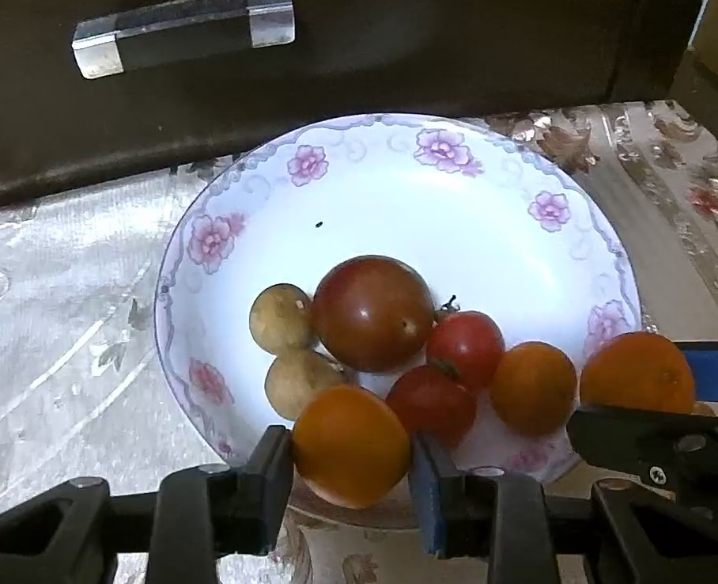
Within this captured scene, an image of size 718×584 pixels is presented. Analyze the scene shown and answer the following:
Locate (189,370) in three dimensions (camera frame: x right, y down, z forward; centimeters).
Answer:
(-5.9, 2.7, 19.7)

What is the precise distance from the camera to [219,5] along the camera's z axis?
210mm

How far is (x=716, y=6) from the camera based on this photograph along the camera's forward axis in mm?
692

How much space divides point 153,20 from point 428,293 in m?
0.151

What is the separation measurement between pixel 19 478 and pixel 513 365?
0.624 ft

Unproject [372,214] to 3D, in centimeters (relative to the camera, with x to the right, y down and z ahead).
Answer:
(0.6, -3.5, 26.3)

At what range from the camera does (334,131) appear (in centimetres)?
26.0

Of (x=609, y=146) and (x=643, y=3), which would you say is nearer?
(x=643, y=3)

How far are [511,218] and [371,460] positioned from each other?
0.151m

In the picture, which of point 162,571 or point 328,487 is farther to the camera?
point 328,487

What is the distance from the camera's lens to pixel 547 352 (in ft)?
0.621

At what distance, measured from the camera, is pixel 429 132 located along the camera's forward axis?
10.31 inches

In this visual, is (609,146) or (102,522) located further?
(609,146)

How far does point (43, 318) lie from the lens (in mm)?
235

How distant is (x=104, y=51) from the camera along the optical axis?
204mm

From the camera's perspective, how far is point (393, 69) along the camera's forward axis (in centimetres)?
26.6

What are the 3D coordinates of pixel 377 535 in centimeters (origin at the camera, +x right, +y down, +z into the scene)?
(0.7, 8.4, 19.2)

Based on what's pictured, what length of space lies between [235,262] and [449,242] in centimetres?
9.3

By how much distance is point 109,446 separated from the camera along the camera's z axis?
20.6cm

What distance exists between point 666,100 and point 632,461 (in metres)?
0.274

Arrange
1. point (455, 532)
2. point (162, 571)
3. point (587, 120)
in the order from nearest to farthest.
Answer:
1. point (162, 571)
2. point (455, 532)
3. point (587, 120)

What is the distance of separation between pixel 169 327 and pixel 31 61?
13.5 centimetres

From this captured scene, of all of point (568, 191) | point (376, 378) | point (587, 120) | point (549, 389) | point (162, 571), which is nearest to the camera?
point (162, 571)
